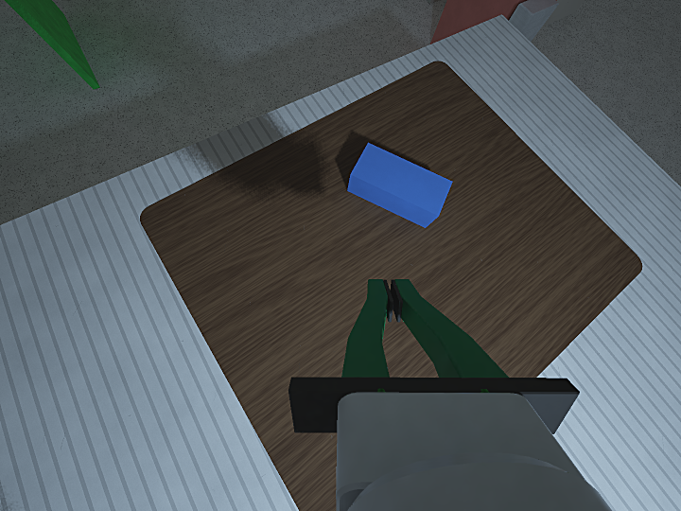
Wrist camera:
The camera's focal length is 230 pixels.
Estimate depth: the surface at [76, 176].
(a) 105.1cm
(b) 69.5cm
(a) 105.1cm
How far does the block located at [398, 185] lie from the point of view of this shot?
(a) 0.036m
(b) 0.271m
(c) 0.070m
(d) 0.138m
(b) 0.271m
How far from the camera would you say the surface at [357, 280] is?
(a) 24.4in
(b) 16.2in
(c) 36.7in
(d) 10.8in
(d) 10.8in
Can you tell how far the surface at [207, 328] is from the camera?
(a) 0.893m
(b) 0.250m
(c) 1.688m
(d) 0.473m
(b) 0.250m
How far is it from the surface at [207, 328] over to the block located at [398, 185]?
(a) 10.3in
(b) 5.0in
(a) 10.3in
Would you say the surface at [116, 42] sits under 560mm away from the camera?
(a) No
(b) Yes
(a) No
